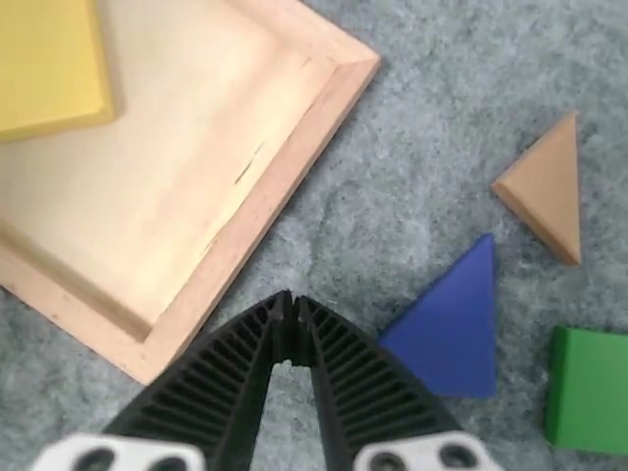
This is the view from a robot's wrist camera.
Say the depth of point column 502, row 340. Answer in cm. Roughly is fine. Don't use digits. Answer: fourteen centimetres
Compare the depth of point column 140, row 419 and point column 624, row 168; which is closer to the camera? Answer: point column 140, row 419
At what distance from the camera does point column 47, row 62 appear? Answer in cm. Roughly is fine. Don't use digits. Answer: fifteen centimetres
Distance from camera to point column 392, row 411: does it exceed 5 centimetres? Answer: yes
